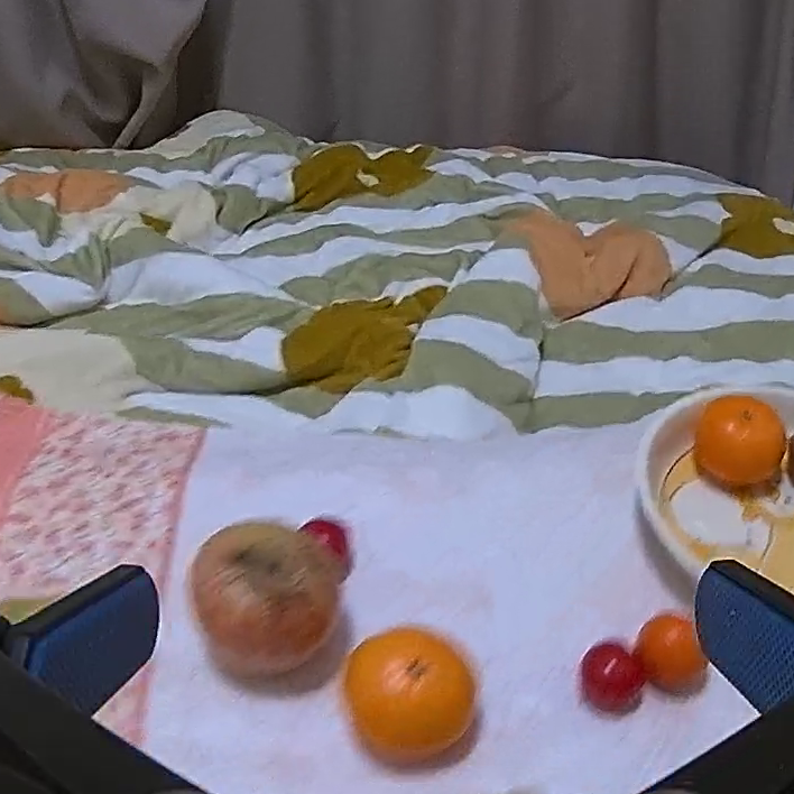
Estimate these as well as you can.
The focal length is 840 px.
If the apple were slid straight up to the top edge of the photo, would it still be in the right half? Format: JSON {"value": "no"}
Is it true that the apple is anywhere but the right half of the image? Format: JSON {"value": "yes"}
